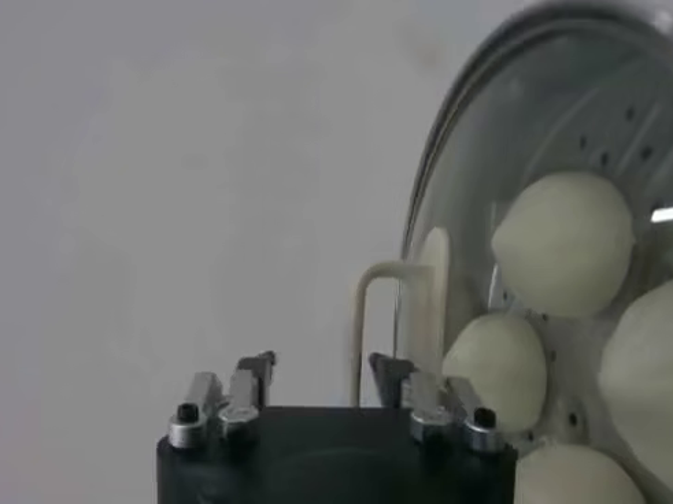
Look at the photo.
Input: Along the viewing direction, how far away is the spot at (x=536, y=169)?
Output: 0.286 meters.
Input: Along the viewing direction, how far away is the spot at (x=654, y=389)?
Output: 0.156 meters.
Input: Along the viewing direction, how far away is the spot at (x=262, y=460)?
Output: 0.135 meters.
Input: Along the viewing direction, how far away is the spot at (x=362, y=418)?
Output: 0.163 meters.
Input: Along the viewing direction, how far away is the spot at (x=657, y=400)?
Output: 0.156 meters.
Input: Along the viewing direction, how far away is the spot at (x=317, y=419)?
Output: 0.160 meters.
Input: What's the straight distance from the spot at (x=657, y=400) over to the spot at (x=317, y=419)?
Output: 0.114 meters.
Input: How far is the spot at (x=649, y=271) from where the picture was taken?
Output: 0.219 meters.
